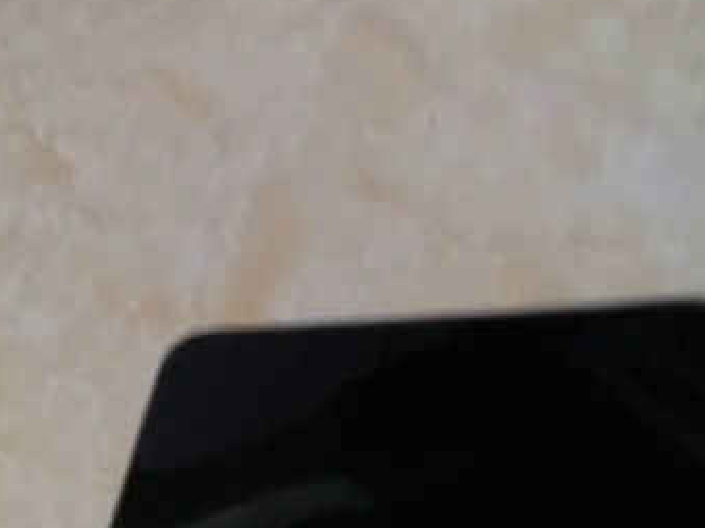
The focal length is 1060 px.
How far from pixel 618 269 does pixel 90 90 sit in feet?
0.70

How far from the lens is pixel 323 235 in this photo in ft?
0.98

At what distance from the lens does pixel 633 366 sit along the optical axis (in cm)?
23.3

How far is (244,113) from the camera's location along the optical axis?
1.131ft

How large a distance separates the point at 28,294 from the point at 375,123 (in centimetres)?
12.1

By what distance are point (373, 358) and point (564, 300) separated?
4.9cm

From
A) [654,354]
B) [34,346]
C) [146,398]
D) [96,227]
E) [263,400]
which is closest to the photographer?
[654,354]

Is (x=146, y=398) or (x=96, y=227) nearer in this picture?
(x=146, y=398)

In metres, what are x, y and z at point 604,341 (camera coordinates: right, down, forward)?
(0.057, 0.018, 0.240)

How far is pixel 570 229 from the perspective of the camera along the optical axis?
274 mm

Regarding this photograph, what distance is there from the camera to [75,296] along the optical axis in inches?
12.41

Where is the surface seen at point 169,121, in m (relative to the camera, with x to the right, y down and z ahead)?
(-0.062, -0.048, 0.355)

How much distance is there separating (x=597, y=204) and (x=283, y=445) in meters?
0.10

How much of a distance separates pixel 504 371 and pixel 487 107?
0.321 feet

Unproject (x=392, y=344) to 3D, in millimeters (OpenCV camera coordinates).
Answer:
(10, 19, 259)

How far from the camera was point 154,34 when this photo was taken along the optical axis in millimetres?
391

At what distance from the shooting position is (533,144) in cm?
29.6

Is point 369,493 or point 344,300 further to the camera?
point 344,300

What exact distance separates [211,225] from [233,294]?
0.03 m

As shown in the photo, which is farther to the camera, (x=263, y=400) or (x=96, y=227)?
(x=96, y=227)

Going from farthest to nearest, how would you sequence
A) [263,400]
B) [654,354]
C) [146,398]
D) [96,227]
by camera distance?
[96,227]
[146,398]
[263,400]
[654,354]

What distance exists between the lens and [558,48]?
31.6 cm

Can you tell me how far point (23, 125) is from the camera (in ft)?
1.25
